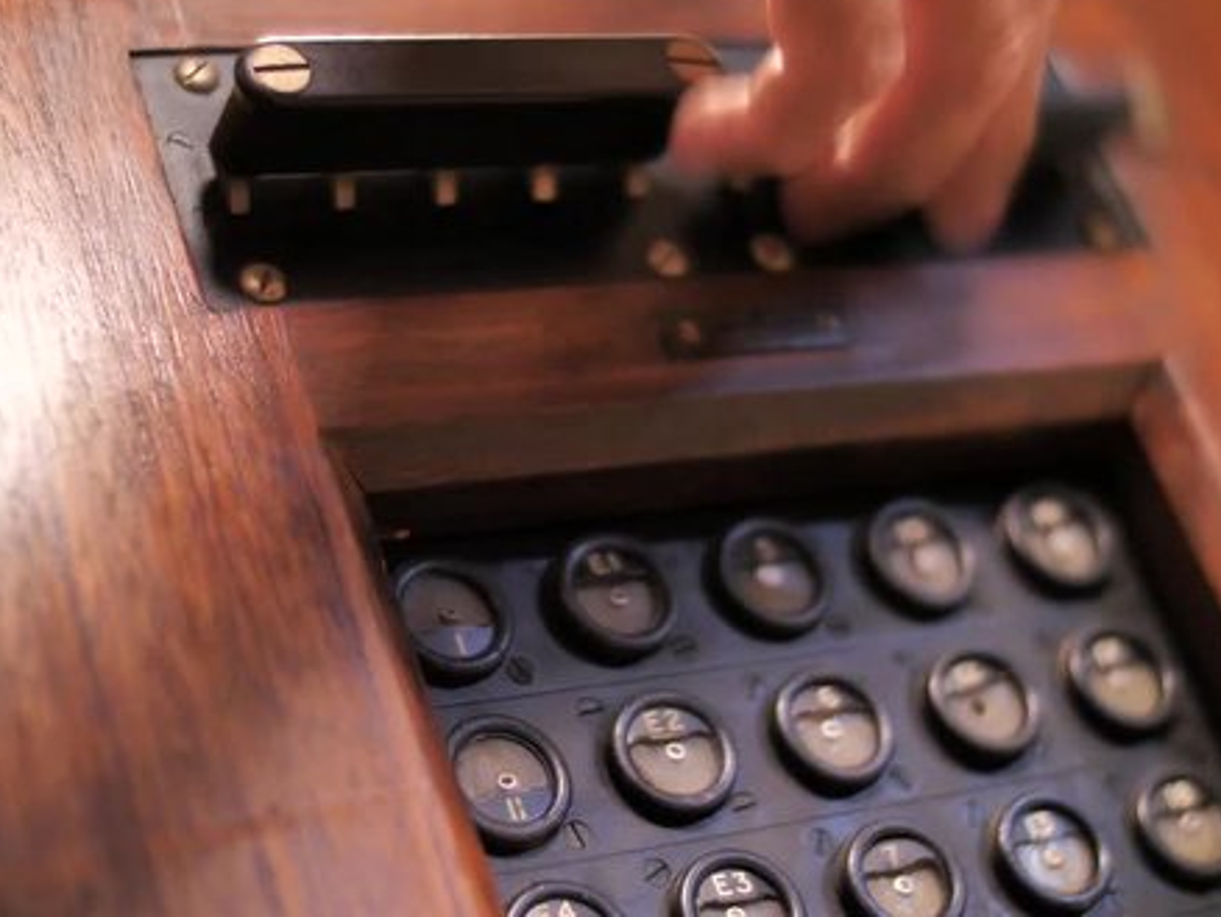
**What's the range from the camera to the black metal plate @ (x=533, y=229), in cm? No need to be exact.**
About 50 cm.

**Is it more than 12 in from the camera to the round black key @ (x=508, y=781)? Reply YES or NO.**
YES.

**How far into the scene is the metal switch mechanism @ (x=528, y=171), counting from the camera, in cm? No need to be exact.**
About 50 cm.

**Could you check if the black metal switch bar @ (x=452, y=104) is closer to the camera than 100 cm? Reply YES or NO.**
YES.

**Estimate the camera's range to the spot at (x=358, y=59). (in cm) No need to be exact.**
About 47 cm.

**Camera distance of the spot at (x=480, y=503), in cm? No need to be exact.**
About 49 cm.

